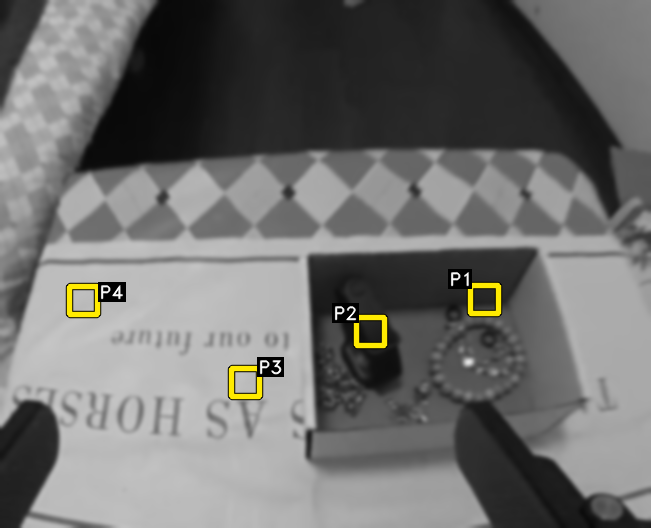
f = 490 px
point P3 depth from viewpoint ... 13.6 inches
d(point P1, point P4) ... 13.3 inches
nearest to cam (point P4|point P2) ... Point P2
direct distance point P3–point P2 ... 4.0 inches
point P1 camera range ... 15.1 inches
